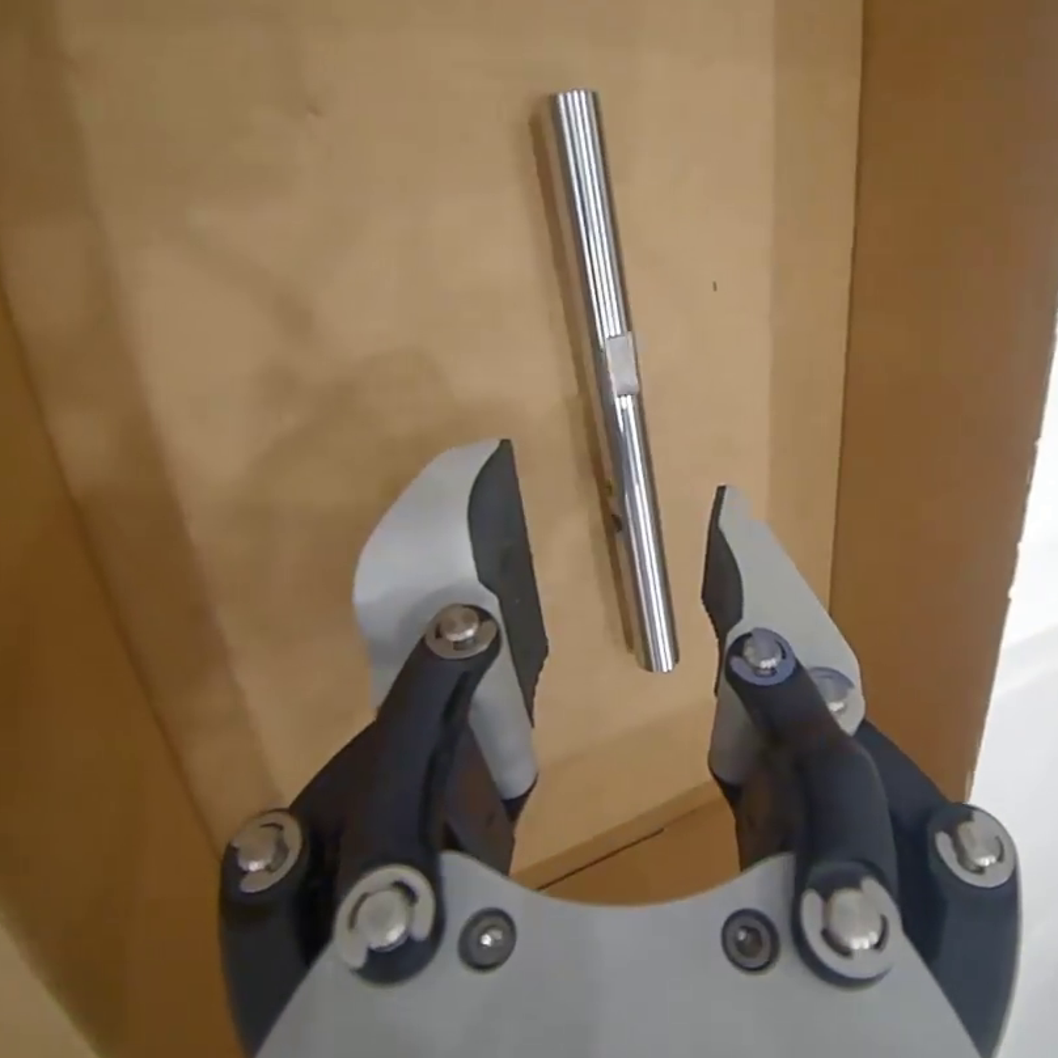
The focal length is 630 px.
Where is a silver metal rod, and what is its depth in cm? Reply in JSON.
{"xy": [574, 111], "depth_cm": 13.3}
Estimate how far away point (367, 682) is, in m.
0.164
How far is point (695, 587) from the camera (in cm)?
20.3
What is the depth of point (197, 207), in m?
0.118
